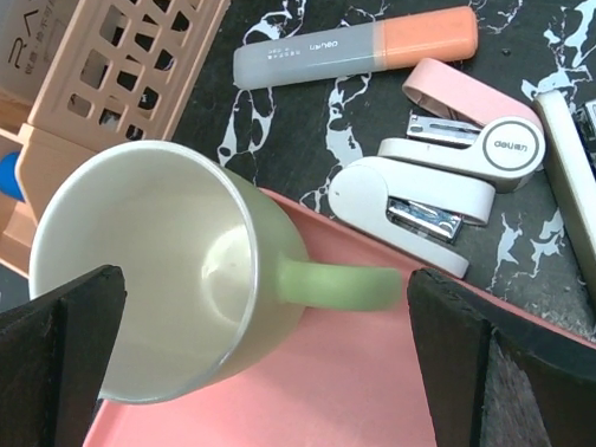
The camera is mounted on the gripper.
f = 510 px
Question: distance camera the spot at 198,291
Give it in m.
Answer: Roughly 0.249 metres from the viewpoint.

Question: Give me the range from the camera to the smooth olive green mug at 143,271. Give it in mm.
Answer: 216 millimetres.

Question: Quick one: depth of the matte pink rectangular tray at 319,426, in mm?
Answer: I'd say 235 millimetres.

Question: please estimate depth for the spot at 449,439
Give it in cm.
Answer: 11.3 centimetres.

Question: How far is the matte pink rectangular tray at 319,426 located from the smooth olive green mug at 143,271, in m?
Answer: It comes to 0.106 metres.

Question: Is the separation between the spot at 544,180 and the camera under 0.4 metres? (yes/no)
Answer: Yes.

